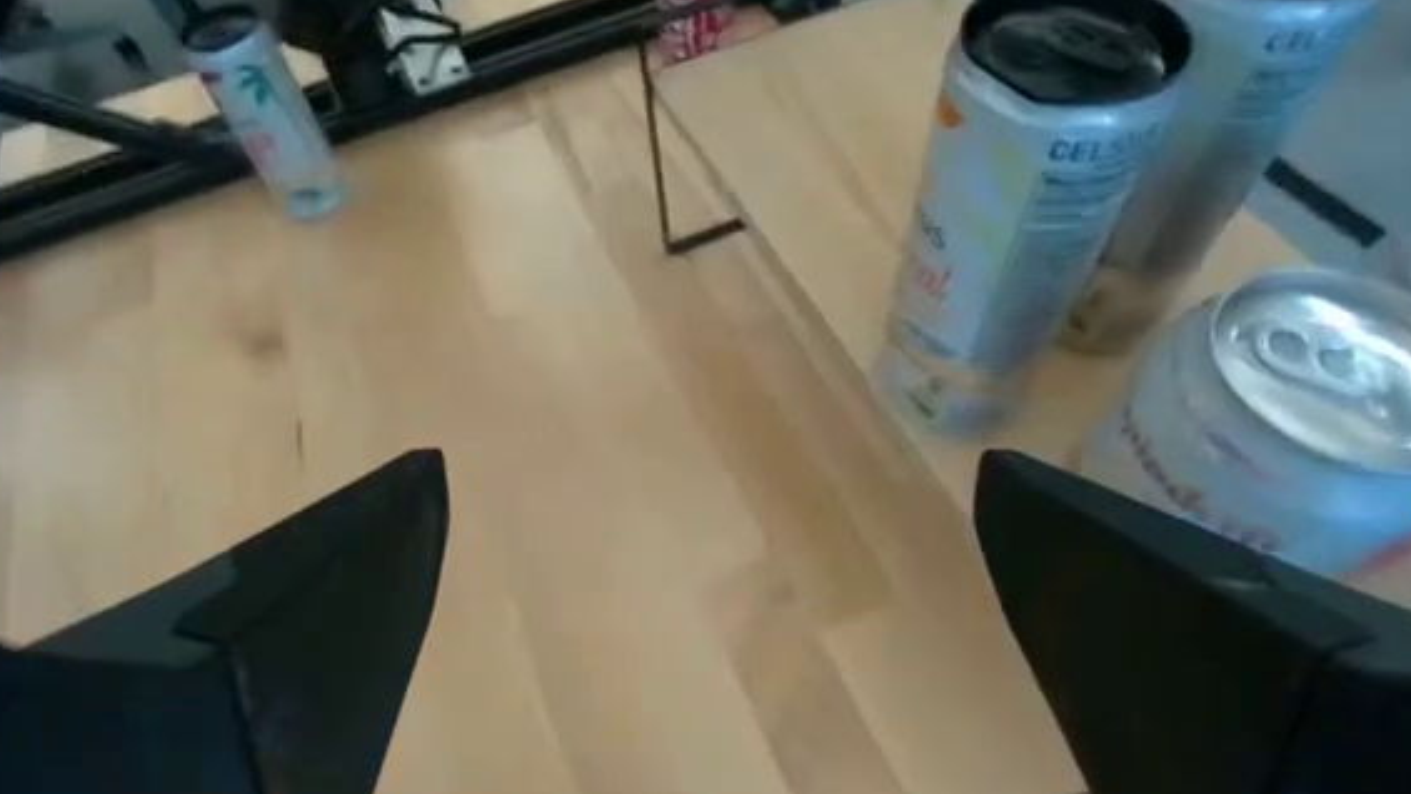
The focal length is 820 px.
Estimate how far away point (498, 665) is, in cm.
42.6
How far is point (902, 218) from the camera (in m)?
0.381
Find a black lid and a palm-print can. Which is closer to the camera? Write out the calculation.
Black lid: at (1072, 38), depth ~ 20.4 cm
Palm-print can: at (228, 38), depth ~ 52.3 cm
Depths: 20.4 < 52.3
Closer to the camera: black lid
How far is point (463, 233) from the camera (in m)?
0.620
